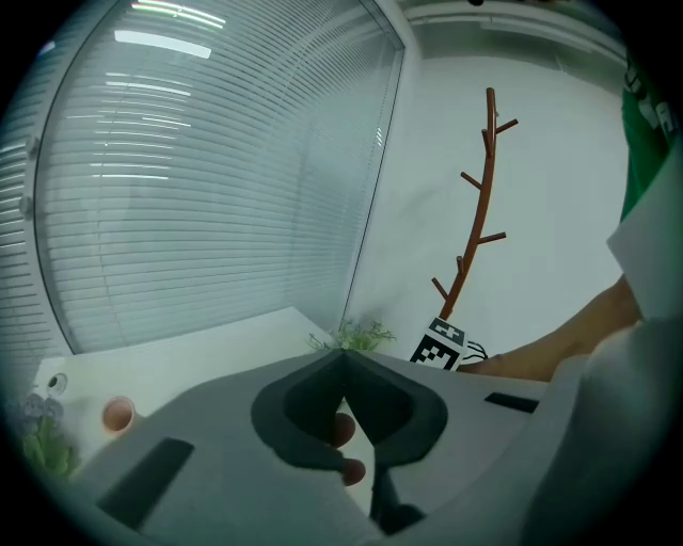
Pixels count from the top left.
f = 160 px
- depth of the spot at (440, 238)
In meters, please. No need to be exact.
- It's roughly 0.69 meters from the lens.
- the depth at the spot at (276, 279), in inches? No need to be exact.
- Estimated at 20 inches.
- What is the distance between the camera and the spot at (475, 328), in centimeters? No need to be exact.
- It's 65 centimeters away.
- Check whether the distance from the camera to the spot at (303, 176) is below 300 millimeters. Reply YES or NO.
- NO
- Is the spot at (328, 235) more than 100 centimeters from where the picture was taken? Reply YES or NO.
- NO
